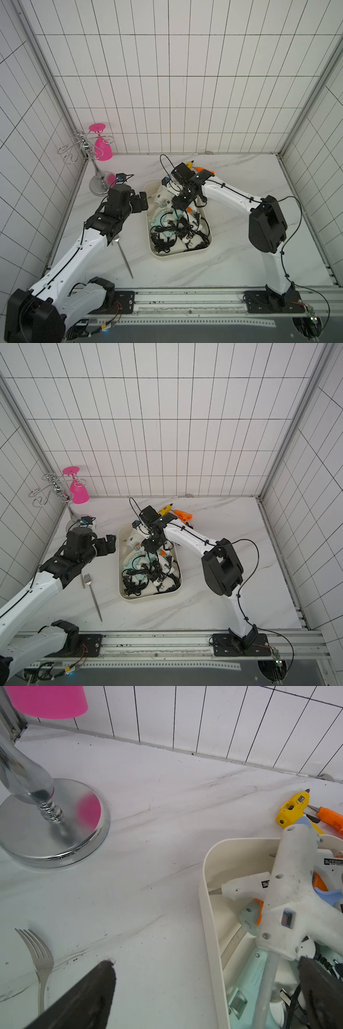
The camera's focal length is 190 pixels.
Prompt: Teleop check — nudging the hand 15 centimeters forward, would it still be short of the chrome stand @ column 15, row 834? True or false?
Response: true

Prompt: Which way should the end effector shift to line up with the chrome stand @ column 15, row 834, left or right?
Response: left

